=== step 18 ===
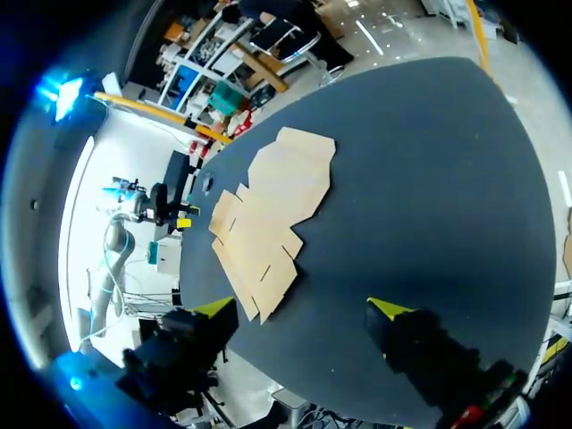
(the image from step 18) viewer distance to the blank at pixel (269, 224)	0.386 m
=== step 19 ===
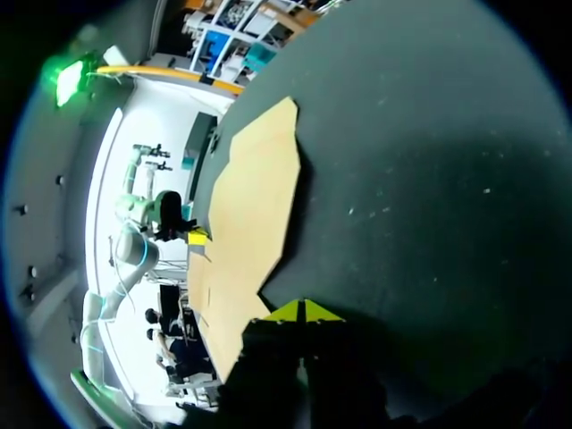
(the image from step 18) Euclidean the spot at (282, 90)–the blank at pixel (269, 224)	2.392 m
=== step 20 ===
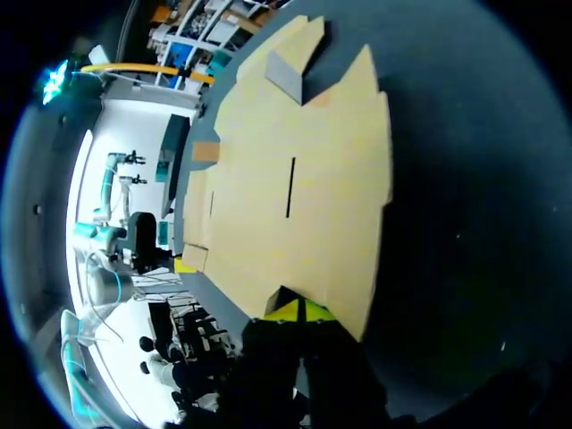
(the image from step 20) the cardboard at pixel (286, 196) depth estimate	0.137 m
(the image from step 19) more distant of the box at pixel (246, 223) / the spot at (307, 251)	the box at pixel (246, 223)
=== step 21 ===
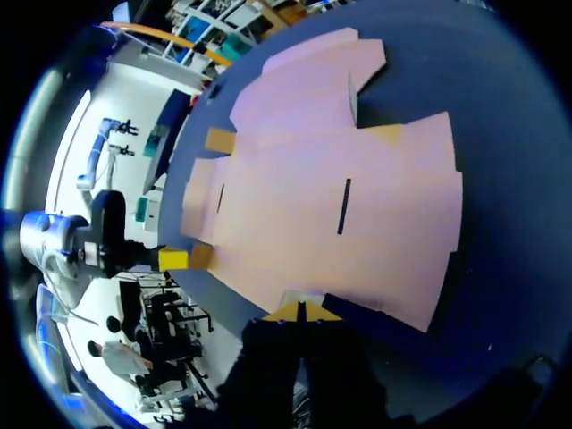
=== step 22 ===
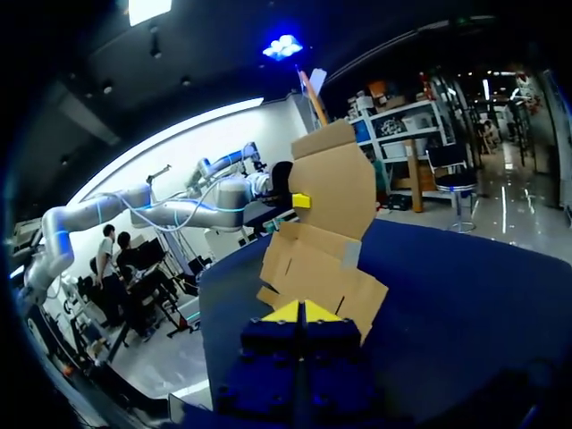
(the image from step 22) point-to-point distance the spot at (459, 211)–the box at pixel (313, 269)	1.546 m
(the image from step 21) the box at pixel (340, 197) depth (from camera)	0.142 m
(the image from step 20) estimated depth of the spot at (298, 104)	0.131 m
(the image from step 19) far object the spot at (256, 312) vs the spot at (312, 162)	the spot at (256, 312)
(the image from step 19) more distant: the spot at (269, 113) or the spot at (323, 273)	the spot at (269, 113)
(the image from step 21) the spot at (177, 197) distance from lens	0.416 m
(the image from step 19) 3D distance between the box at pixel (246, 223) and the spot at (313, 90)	0.143 m
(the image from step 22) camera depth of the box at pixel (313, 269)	0.340 m
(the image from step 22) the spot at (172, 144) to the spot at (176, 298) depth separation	0.369 m
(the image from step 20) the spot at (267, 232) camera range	0.150 m
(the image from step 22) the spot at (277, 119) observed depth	3.240 m
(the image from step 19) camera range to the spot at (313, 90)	0.131 m
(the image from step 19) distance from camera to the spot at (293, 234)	0.124 m
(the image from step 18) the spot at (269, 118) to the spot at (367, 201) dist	0.429 m
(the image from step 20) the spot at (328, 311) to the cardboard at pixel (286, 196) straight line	0.085 m
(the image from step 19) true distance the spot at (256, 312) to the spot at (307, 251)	0.078 m
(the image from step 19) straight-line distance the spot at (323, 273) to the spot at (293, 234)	0.036 m
